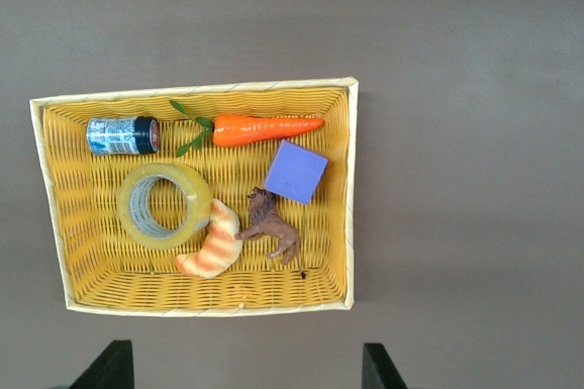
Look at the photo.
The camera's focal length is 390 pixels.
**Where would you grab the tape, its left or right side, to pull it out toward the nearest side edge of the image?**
left

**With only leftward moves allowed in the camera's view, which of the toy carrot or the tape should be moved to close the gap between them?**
the toy carrot

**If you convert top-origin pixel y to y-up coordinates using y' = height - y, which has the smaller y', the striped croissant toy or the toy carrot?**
the striped croissant toy

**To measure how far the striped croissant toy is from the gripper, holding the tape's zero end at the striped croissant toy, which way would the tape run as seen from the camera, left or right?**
right

